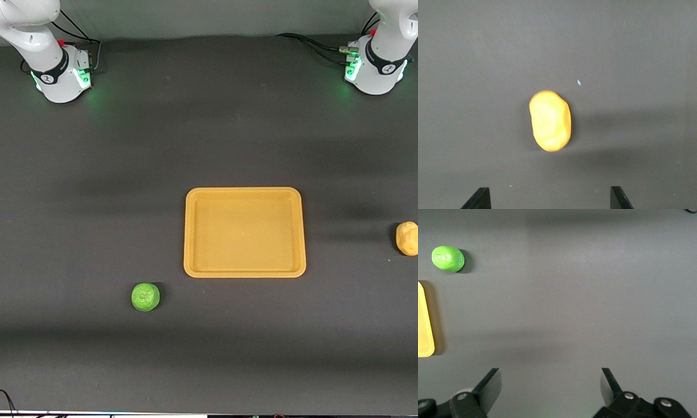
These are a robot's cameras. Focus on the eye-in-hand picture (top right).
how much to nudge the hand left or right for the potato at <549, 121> The lateral offset of the potato at <549, 121> from the gripper fingertips is 1.1 centimetres left.
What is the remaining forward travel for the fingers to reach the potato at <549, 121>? Counting only the direction the gripper points, the potato at <549, 121> is ahead of the jaw tips by 14.6 centimetres.
